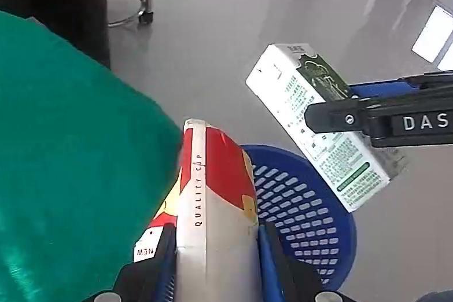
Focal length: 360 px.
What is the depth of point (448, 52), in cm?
172.1
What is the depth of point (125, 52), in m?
1.01
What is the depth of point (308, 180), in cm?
54.2
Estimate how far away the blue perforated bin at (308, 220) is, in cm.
51.6
